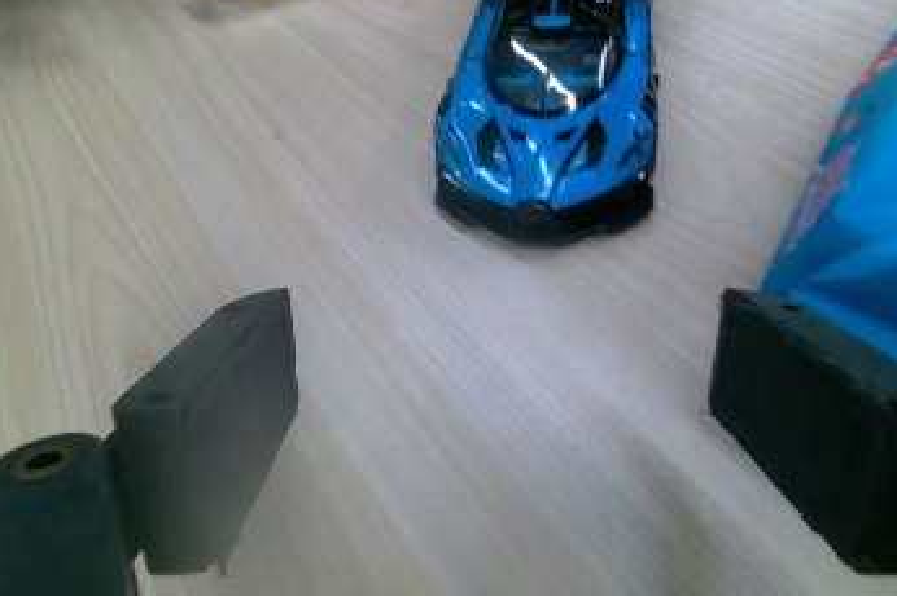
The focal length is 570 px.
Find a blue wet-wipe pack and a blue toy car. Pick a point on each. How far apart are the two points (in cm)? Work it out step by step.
Blue wet-wipe pack: pixel (890, 257), depth ≈ 9.7 cm
Blue toy car: pixel (545, 128), depth ≈ 16.6 cm
Offset across the image ≈ 6.4 cm
Depth offset = 16.6 − 9.7 = 6.9 cm
Total distance = √(offset across the image² + depth offset²) = √(6.4² + 6.9²) = 9.4 cm
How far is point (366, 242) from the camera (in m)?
0.18
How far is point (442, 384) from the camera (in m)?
0.15
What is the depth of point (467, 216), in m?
0.17
